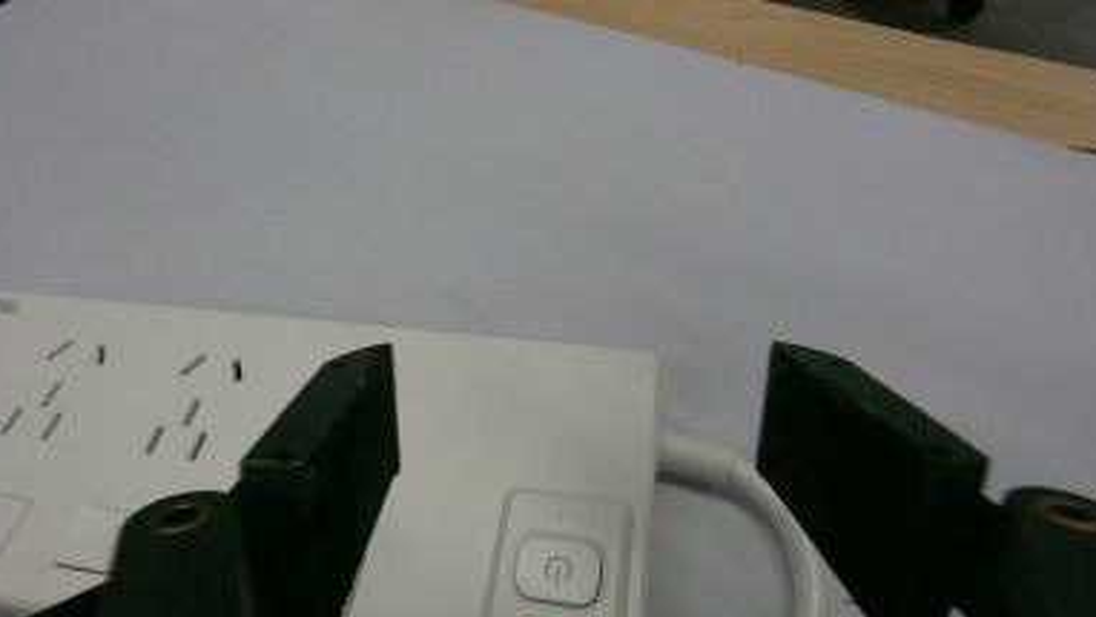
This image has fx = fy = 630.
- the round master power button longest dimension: 1.8 centimetres.
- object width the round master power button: 1.2 centimetres.
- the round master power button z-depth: 13.2 centimetres.
